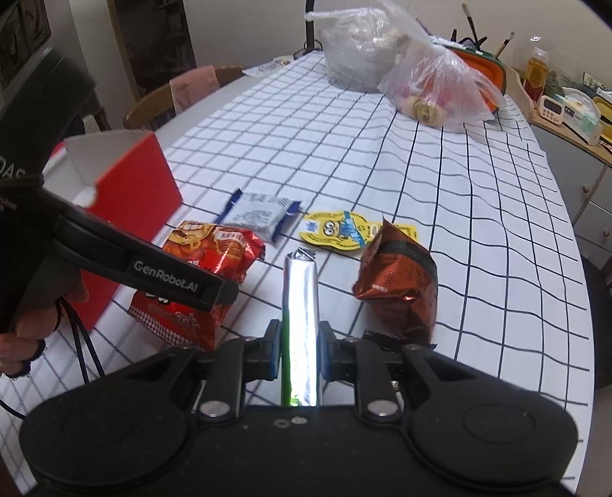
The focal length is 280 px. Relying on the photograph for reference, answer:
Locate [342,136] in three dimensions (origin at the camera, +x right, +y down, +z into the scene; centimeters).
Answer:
(6.5, -19.3, 41.2)

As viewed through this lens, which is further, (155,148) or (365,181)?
(365,181)

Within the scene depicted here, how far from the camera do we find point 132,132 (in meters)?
0.272

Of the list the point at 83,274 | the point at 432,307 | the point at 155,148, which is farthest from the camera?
the point at 155,148

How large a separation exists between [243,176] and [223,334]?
8.64 inches

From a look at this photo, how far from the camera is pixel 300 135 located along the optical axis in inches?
16.61

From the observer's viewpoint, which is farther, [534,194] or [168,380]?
[534,194]

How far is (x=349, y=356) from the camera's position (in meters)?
0.093

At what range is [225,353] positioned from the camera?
0.277 feet

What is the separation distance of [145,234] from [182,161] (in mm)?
170

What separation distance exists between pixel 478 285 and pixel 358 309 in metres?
0.123

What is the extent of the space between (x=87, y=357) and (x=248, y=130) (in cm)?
41.6

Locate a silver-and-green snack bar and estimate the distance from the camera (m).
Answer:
(300, 306), 0.131 m

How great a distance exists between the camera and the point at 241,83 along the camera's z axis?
64.1 cm

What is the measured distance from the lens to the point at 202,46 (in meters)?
0.929

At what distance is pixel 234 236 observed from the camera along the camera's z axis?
209 mm

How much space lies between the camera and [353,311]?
0.235 m

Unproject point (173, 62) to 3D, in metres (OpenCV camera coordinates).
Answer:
(-1.460, -2.267, 2.454)
